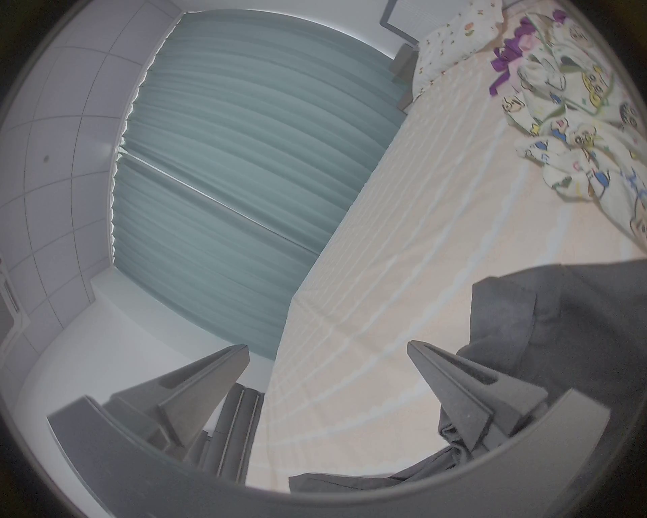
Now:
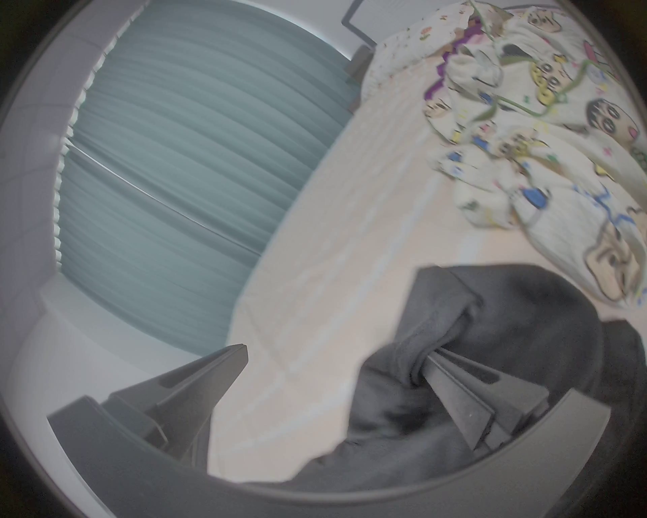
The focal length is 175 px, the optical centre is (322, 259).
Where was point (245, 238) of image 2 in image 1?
[302, 236]
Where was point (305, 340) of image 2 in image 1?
[407, 320]
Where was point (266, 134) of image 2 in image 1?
[321, 135]
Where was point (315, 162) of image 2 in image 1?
[370, 160]
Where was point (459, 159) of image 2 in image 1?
[545, 147]
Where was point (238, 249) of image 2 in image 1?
[294, 247]
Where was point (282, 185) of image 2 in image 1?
[339, 185]
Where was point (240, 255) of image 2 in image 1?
[296, 253]
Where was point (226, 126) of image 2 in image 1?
[281, 129]
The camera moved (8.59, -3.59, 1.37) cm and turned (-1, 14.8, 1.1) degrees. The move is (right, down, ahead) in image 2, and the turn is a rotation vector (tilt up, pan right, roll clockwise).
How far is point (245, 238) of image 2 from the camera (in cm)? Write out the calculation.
Same point in image 1: (302, 236)
Lens distortion: small
Without the rotation = (302, 236) rotated by (1, -14.8, -1.1) degrees = (253, 232)
Parallax in x = 253 - 245 = 8 px, too small to triangulate
Depth ≈ 130.3 cm
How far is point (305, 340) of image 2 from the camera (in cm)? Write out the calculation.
Same point in image 1: (407, 320)
Lens distortion: too large to triangulate
Depth ≈ 24.3 cm
